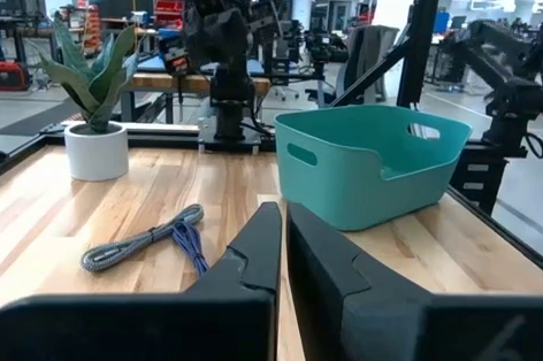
Width of the teal plastic tub please.
(A) 173 millimetres
(B) 81 millimetres
(C) 119 millimetres
(D) 253 millimetres
D
What's the range from the camera to the teal plastic tub?
(A) 1875 millimetres
(B) 441 millimetres
(C) 909 millimetres
B
